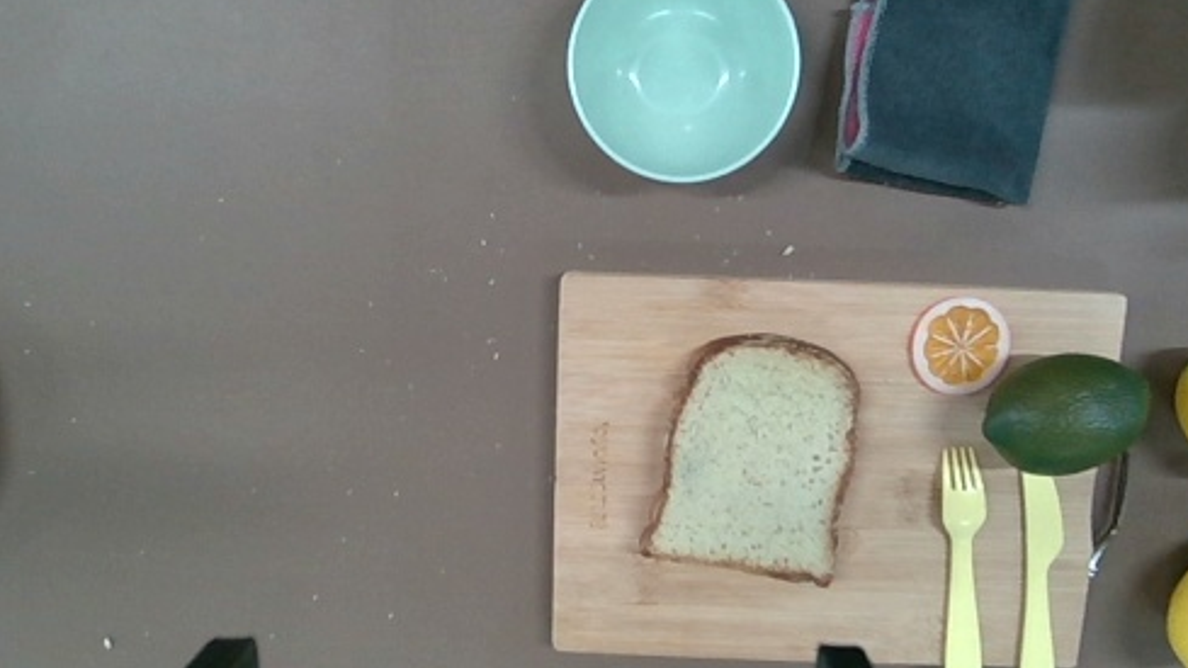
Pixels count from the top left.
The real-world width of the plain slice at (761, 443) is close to 0.107 m.
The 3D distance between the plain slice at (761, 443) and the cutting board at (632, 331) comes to 0.099 m.
